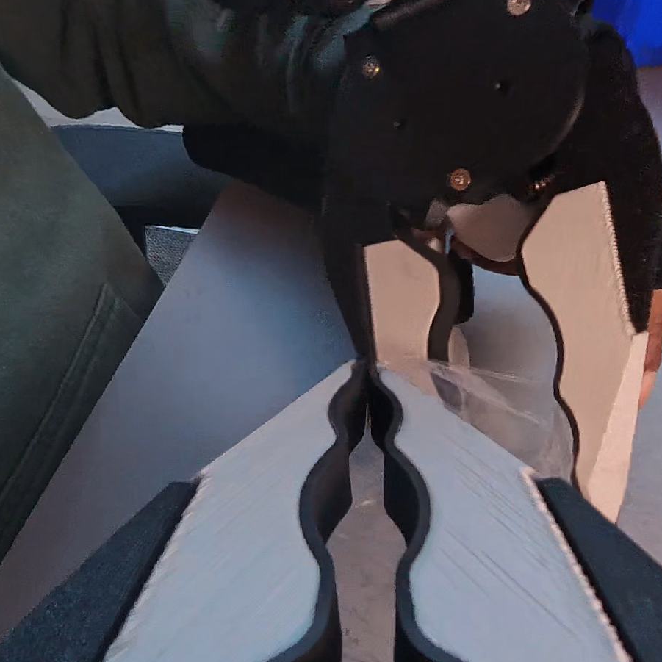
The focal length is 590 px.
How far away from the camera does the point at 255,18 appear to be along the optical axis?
1.019ft

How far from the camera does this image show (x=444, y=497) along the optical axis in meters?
0.09

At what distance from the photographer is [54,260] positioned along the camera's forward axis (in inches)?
10.60

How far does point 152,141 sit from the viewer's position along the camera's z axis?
485 mm

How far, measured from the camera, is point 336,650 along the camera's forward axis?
0.07 meters

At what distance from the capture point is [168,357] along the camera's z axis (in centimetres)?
27.0

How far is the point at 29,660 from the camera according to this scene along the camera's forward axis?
0.214ft

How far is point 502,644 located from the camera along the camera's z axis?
64 millimetres

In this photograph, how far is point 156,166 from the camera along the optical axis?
0.46 m

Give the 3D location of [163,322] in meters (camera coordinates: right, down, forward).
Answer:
(-0.076, 0.000, 0.284)
